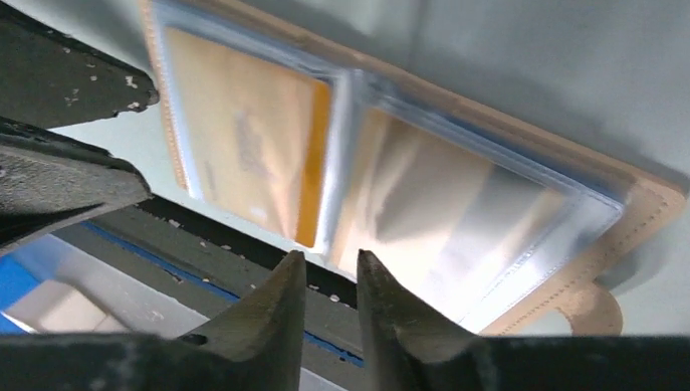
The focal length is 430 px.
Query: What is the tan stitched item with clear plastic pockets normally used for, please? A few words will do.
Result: Holding and carrying cards
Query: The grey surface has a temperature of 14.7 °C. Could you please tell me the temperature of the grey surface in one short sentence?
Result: The grey surface is at 14.7 °C.
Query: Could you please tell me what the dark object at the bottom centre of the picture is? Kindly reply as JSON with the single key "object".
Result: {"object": "black gripper fingers"}
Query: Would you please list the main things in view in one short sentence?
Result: In view are a tan wallet with clear plastic pockets, black gripper parts, a grey surface with a dark edge, and a white object at the lower left.
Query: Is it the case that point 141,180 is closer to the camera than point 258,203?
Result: Yes
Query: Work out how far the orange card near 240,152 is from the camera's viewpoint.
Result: Approx. 163 millimetres
